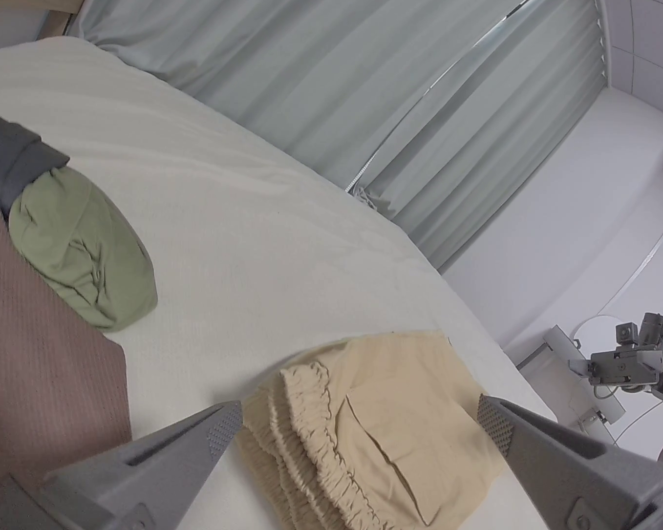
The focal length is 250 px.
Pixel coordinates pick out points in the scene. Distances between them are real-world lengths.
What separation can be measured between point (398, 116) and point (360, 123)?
8.30 inches

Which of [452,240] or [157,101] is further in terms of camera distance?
[452,240]

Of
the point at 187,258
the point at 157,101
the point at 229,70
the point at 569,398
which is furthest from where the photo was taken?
the point at 569,398

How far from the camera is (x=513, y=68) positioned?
1031 mm

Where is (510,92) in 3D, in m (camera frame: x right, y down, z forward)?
(1.066, -1.082, 1.151)

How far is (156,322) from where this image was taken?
165mm

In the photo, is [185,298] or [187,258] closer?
[185,298]

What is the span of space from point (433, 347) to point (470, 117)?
142.6cm

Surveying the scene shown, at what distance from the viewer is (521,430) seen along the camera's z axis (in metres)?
0.056

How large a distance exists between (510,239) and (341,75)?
1846mm

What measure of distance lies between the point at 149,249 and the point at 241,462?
19.3 cm

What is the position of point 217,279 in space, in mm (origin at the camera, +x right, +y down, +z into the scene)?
(-114, 13, 242)

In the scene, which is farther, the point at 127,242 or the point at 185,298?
the point at 185,298

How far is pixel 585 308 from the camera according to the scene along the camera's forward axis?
62.68 inches

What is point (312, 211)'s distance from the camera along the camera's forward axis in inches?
24.27

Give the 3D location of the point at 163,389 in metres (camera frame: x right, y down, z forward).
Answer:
(-0.108, 0.077, 0.135)

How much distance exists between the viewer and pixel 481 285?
1967mm

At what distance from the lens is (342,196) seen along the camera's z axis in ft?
3.616

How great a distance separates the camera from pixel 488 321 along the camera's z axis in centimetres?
190.7

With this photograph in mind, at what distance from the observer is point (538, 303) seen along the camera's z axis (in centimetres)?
171.3

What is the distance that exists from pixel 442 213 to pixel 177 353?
73.42 inches

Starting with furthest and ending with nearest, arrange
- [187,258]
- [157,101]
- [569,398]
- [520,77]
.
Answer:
[569,398] > [520,77] > [157,101] > [187,258]

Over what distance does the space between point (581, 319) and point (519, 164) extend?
151.5 centimetres
